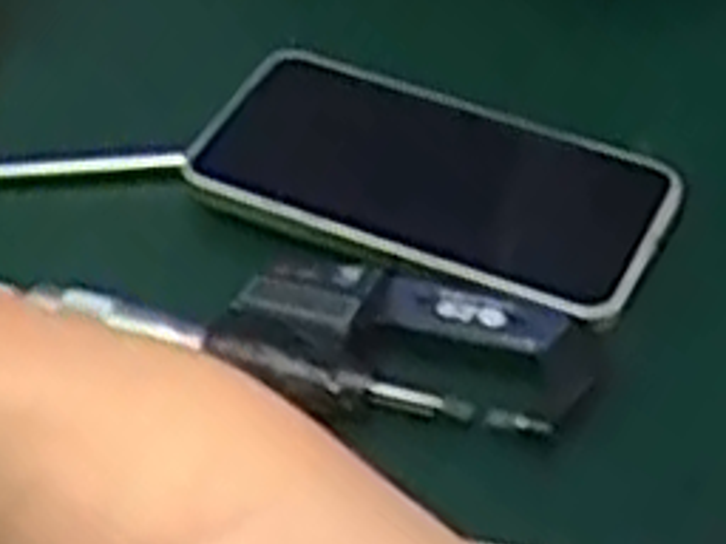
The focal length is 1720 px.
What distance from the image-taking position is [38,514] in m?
0.154

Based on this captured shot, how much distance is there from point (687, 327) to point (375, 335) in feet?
0.310

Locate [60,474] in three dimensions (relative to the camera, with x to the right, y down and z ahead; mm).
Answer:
(-26, 18, 154)

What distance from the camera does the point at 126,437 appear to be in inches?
6.12

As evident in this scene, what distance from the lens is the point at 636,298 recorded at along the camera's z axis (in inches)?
20.71

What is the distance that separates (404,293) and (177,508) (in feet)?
1.204

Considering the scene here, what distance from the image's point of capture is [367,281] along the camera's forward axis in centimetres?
52.0

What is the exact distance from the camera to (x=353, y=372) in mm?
495

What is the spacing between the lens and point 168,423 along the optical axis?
15.8cm

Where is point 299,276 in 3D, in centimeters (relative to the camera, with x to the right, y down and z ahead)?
(-1.9, 0.1, 51.7)

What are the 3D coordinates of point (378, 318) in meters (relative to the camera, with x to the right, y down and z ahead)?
(0.005, 0.014, 0.517)

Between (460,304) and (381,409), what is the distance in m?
0.044

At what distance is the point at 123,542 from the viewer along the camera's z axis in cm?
15.4

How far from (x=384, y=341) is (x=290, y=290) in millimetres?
32

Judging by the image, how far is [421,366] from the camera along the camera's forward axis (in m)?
0.510

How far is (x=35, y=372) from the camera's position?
0.155 meters
